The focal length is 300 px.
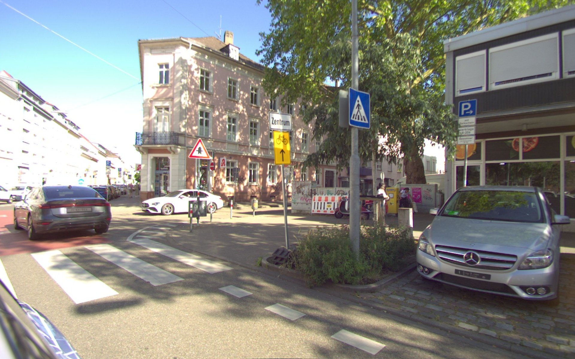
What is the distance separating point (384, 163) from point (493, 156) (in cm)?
585

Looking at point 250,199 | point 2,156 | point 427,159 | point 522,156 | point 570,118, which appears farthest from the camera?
point 2,156

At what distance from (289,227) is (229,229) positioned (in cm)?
234

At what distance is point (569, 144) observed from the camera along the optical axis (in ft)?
31.5

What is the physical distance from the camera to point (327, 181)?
36.9 meters

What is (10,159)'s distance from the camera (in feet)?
117

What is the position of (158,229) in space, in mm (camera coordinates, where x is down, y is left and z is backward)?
(1861, 4678, -11249)

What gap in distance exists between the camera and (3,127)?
3332cm

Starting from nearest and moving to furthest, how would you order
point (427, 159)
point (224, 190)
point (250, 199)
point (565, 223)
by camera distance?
point (565, 223), point (427, 159), point (224, 190), point (250, 199)

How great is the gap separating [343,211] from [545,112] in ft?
25.9

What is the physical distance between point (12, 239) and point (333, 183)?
3216 centimetres

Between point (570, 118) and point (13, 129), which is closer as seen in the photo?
point (570, 118)

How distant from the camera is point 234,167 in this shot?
87.4 feet

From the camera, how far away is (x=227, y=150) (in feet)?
83.7

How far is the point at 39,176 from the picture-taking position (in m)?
45.1

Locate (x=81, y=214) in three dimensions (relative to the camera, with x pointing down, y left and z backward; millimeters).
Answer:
(895, 5205, -7709)

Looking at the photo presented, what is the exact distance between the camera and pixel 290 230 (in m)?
11.0

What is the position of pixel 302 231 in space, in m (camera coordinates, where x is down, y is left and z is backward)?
(1.83, -0.68, -10.71)

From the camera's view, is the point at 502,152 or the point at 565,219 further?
the point at 502,152

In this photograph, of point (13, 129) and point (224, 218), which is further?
point (13, 129)

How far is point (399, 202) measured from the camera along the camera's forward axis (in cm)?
1413

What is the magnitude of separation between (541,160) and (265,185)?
70.2 feet

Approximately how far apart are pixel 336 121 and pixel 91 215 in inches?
272
